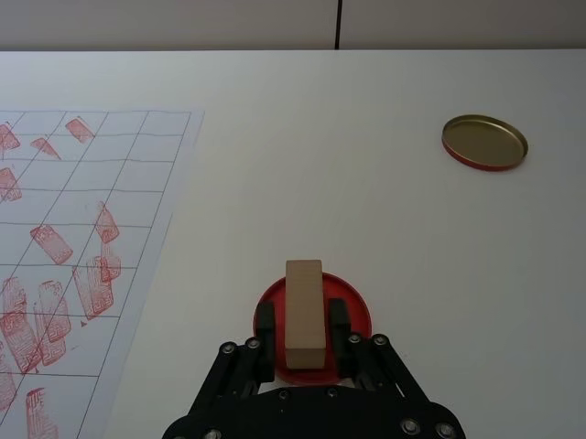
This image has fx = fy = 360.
- distance from camera to the stamp near 304,312?
- 16.3 centimetres
- How long would a straight line from the round brass-coloured disc near 484,141 to the round red disc near 357,306 be?
- 19.9 centimetres
- Measure the straight-line distance from the point at 177,382 to the point at 461,115.
- 29.7 centimetres
- distance from camera to the point at 536,293?
- 22.0 centimetres
- Of the two, the round brass-coloured disc near 484,141 and the round red disc near 357,306, which is closest to the camera?
- The round red disc
- For the point at 233,208 and the point at 135,330, whose distance to the camera is larger?
- The point at 233,208
